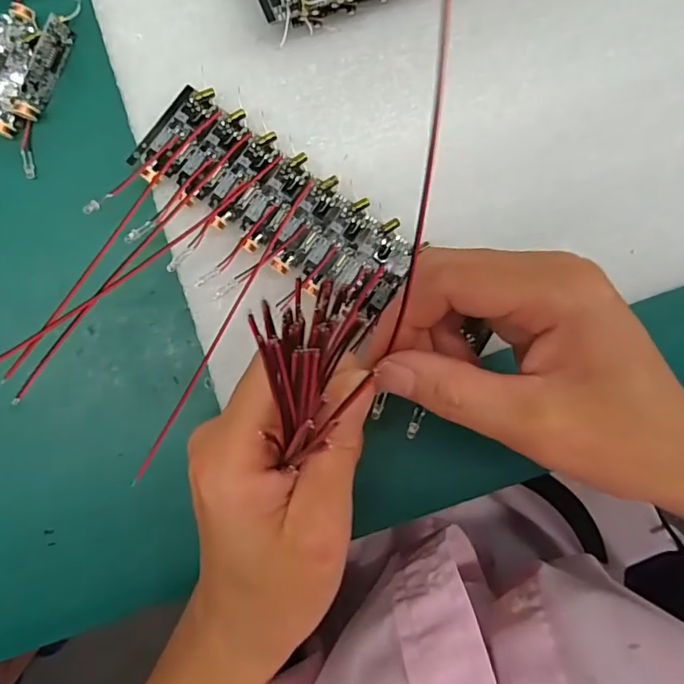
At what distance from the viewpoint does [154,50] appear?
20.2 centimetres

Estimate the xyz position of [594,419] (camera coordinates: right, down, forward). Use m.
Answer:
(0.067, 0.018, 0.151)

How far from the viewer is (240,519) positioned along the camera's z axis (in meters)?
0.162

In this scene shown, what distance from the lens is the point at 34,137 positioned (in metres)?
0.207

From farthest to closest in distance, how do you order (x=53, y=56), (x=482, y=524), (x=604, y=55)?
(x=482, y=524) → (x=604, y=55) → (x=53, y=56)

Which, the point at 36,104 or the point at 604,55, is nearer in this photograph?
the point at 36,104

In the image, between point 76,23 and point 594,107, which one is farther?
point 594,107

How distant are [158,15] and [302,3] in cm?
6.5

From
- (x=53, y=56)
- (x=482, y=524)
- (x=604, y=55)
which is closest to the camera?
(x=53, y=56)

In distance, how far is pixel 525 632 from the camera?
0.721 feet

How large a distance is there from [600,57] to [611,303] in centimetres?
15.5

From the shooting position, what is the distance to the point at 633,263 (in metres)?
0.239

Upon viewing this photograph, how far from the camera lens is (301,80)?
213 mm

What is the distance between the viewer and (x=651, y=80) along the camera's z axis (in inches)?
9.31

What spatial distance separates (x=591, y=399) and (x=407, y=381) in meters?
0.050

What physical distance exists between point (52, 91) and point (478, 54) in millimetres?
188

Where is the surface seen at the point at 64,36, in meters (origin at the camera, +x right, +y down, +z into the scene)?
(-0.118, -0.130, 0.200)

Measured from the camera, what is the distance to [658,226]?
0.240 m

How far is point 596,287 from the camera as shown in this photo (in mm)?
148

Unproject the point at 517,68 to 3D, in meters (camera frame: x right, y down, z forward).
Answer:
(0.079, -0.124, 0.225)

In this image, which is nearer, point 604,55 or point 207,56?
point 207,56

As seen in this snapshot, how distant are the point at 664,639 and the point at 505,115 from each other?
0.205 metres

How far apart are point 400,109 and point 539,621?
20.7 centimetres
